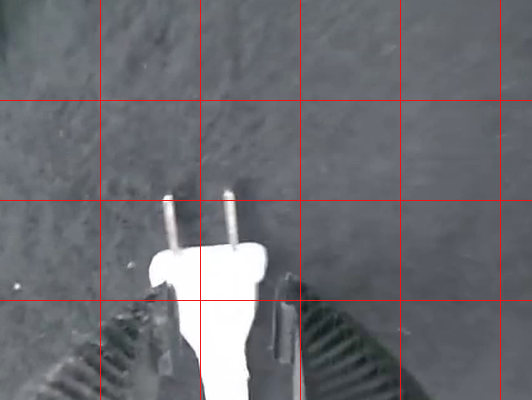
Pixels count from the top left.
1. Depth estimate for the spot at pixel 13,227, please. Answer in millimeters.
about 121 millimeters
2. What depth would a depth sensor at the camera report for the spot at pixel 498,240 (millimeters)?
about 131 millimeters
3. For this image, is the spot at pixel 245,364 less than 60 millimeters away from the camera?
no
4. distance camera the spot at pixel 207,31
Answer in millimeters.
about 112 millimeters
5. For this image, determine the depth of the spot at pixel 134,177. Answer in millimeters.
about 120 millimeters
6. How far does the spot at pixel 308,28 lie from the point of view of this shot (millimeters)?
about 113 millimeters
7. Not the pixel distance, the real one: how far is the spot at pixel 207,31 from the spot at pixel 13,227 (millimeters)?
about 58 millimeters
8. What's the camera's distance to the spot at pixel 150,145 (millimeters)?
about 118 millimeters
